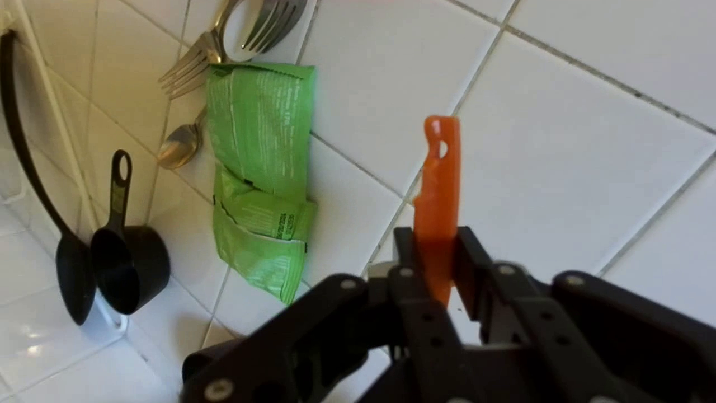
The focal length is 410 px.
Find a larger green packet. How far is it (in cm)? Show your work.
Position in the image: (260, 122)
Opposite edges: (260, 64), (263, 290)
Size in pixels = √((263 − 260)² + (290 − 64)²) = 226 px
Real size ≈ 17.4 cm
Depth = focal length × real size ÷ size in pixels = 410 × 17.4 ÷ 226 = 31.6 cm
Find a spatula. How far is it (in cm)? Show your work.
Position in the image: (439, 202)
Opposite edges: (414, 209), (457, 212)
Size in pixels = √((457 − 414)² + (212 − 209)²) = 43 px
Real size ≈ 1.6 cm
Depth = focal length × real size ÷ size in pixels = 410 × 1.6 ÷ 43 = 15.3 cm
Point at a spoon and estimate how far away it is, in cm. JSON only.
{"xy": [179, 147], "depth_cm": 35.5}
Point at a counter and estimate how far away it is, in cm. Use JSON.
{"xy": [559, 140], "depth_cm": 21.3}
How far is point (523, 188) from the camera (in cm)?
22.8
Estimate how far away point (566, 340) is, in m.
0.09
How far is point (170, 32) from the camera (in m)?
0.34
